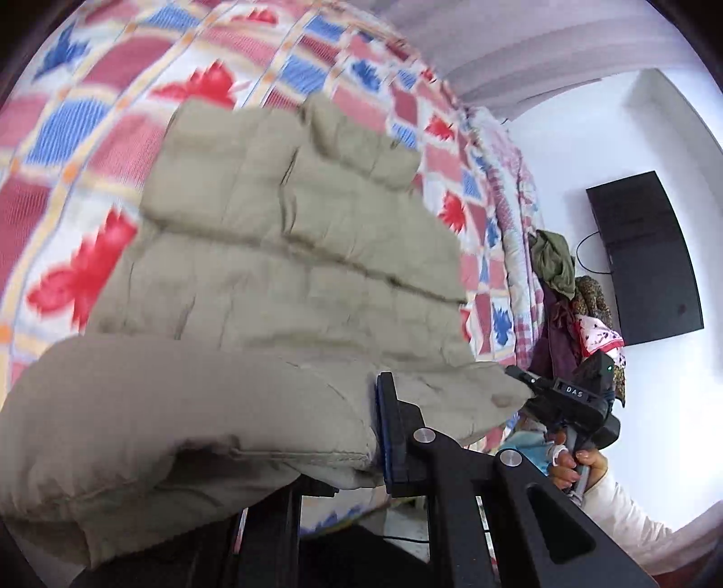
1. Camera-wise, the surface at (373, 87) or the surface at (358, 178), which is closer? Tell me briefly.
Looks like the surface at (358, 178).
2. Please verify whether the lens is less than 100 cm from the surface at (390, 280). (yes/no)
Yes.
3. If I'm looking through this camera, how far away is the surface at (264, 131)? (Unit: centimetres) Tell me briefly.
Maybe 29.4 cm.
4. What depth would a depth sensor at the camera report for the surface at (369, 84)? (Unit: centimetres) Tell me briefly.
About 50.7 cm from the camera.
